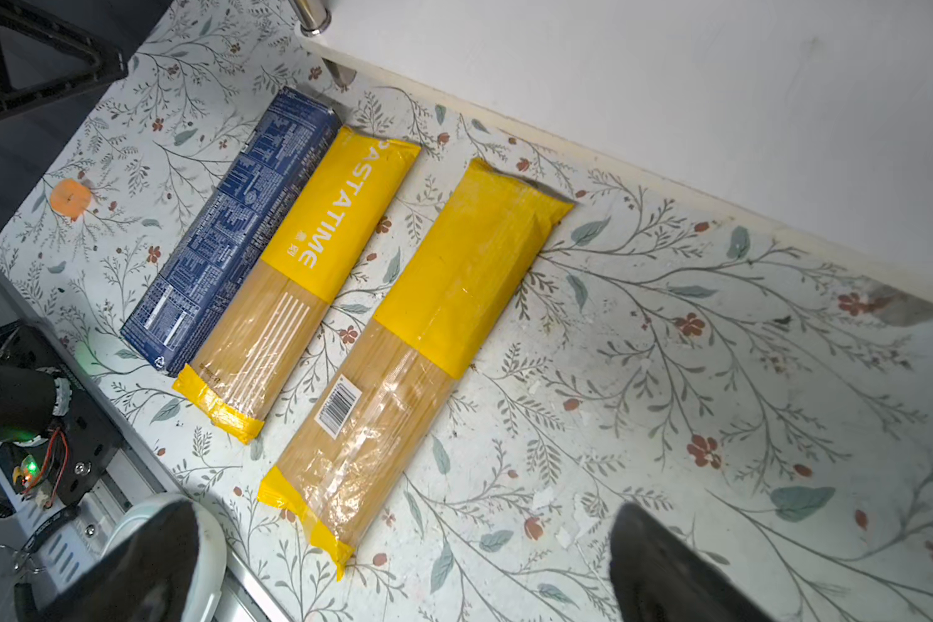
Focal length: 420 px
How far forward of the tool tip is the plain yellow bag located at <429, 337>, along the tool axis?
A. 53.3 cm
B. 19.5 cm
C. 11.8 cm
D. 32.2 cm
B

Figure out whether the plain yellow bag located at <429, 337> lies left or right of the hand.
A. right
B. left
A

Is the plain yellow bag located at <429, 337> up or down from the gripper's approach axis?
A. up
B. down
B

